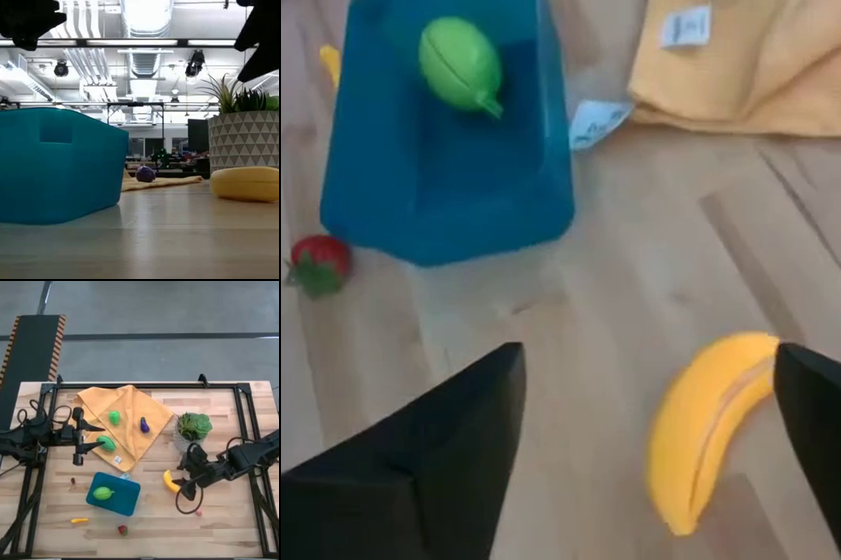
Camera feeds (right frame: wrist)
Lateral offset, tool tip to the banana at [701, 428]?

Roughly 1.0 inches to the right.

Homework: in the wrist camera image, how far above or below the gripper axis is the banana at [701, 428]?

Approximately 3.0 inches down.

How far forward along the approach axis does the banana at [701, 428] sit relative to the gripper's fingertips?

Close to 3.1 inches.

